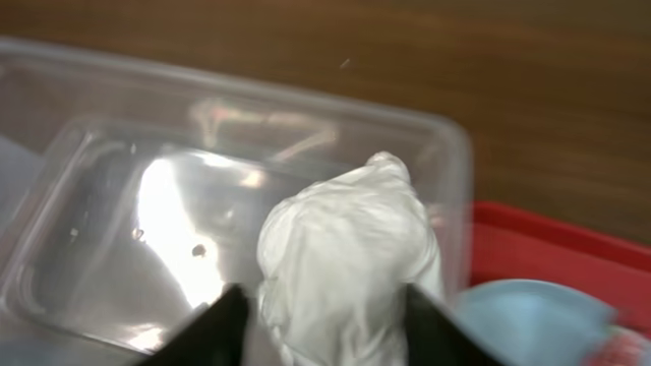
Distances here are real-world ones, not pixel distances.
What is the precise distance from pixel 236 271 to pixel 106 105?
0.550 ft

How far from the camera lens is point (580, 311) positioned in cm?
23.2

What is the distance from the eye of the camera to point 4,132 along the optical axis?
0.236 m

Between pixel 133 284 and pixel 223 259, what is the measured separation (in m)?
0.072

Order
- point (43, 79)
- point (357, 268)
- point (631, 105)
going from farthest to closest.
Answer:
point (631, 105), point (43, 79), point (357, 268)

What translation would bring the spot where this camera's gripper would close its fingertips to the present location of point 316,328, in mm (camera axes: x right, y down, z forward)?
(-2, 11, 7)

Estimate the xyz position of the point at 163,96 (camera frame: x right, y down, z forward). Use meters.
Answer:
(-0.114, -0.062, 0.229)

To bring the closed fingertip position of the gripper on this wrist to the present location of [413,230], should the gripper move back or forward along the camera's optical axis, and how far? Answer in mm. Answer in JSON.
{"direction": "forward", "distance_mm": 20}

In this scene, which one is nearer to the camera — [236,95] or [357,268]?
[357,268]

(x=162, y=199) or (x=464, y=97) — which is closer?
(x=162, y=199)

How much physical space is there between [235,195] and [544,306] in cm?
25.3

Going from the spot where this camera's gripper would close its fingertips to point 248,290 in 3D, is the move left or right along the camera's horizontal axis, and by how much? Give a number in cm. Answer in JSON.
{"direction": "left", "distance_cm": 5.9}

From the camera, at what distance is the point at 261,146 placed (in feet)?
0.887

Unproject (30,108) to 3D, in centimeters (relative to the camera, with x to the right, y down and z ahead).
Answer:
(-22.4, -5.7, 24.7)

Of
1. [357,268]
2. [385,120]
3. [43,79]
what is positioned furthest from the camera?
[43,79]

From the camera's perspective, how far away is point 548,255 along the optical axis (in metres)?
0.255

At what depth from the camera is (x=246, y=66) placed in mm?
338

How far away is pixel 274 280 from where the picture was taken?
0.115 metres

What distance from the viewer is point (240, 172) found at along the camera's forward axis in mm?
287

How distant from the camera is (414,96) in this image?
12.48 inches

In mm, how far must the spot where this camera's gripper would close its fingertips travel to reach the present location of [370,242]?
27

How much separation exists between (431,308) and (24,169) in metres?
0.318

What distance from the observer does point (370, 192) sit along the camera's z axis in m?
0.126

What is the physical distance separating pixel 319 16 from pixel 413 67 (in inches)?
4.66

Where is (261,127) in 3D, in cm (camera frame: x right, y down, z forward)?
(-4.7, -4.1, 24.1)

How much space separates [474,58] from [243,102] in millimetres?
245

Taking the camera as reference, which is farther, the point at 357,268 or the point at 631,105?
the point at 631,105
